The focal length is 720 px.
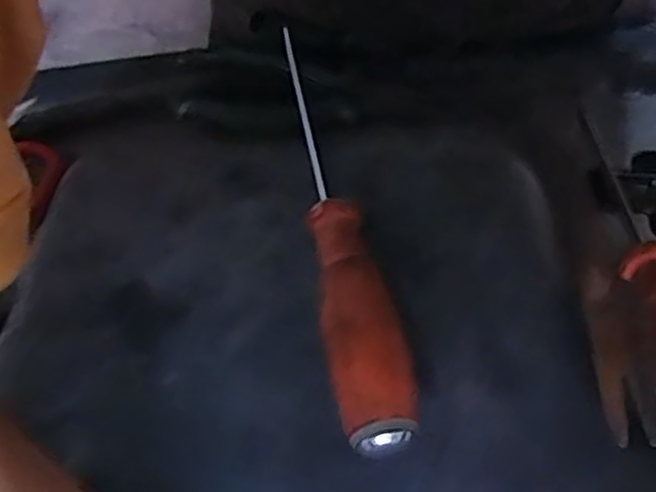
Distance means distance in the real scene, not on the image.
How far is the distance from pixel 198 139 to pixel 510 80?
20.3cm

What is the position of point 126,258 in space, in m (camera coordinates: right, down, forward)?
(-0.097, 0.006, 0.349)

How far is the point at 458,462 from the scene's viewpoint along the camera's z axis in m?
0.281

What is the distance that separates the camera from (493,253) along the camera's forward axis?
1.094 feet

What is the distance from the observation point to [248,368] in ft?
1.028

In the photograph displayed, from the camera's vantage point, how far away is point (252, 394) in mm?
307

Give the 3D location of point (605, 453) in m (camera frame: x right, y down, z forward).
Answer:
(0.107, 0.080, 0.278)

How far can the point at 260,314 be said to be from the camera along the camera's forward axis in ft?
1.067

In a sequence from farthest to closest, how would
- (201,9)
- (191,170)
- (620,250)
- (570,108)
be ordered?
(201,9), (570,108), (191,170), (620,250)

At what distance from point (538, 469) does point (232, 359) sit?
5.29 inches

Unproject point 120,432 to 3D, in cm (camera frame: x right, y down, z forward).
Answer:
(-8.6, 7.8, 30.2)

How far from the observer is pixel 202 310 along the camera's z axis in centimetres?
33.1

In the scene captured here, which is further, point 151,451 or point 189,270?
point 189,270

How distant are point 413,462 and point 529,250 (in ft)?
0.376

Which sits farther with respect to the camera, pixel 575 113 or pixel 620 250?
pixel 575 113

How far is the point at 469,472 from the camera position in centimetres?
27.8

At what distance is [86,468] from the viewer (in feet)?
0.962

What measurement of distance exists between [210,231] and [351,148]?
92 mm

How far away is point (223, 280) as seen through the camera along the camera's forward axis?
0.338 m

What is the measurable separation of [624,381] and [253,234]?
178mm

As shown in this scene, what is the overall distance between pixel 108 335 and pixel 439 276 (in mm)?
151

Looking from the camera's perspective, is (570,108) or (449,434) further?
(570,108)

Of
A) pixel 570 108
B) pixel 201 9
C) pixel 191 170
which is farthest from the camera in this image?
pixel 201 9
